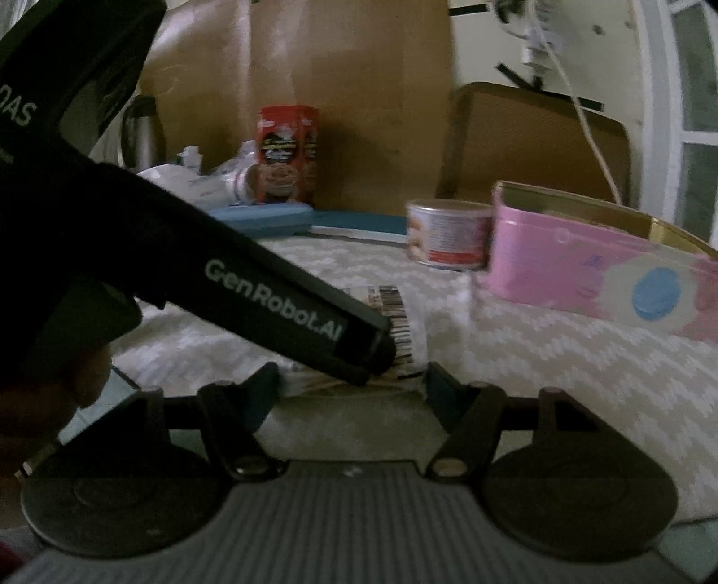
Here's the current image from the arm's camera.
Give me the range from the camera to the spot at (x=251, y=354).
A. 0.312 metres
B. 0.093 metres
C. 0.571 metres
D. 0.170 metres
D.
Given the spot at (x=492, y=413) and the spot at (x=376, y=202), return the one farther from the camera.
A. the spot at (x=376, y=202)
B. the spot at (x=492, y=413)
A.
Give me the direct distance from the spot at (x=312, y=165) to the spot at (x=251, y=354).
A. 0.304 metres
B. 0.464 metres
B.
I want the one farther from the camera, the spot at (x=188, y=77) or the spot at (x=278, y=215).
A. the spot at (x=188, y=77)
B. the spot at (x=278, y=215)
A.
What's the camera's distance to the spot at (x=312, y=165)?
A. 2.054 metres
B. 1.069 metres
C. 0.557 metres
C.
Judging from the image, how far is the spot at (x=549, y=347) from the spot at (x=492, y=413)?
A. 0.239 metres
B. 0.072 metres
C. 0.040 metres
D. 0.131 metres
D.
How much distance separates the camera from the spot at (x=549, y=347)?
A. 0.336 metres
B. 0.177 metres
B.
